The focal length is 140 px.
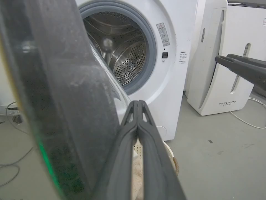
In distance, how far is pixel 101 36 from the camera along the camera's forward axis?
0.78m

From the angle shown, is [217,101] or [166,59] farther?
[217,101]

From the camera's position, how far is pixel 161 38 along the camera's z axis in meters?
0.48

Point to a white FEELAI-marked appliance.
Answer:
[225,69]

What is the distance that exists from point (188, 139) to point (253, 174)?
32.3cm

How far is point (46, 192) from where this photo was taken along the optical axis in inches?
21.71

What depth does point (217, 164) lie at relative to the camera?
2.056 ft

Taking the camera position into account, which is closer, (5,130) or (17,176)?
(17,176)

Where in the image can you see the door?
(61, 97)

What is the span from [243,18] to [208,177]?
0.79 m

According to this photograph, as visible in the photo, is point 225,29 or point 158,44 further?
point 225,29

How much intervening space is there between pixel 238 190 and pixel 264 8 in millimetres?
896

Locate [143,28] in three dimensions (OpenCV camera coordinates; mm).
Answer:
(33, -243, 448)

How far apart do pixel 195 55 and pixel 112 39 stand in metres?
0.57

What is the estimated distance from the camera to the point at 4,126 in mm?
926

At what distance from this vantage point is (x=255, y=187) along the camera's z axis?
0.52m

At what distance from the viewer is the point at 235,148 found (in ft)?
2.29

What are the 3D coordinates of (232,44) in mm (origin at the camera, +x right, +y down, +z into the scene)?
(541, -302, 682)

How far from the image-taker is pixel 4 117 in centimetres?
99.5
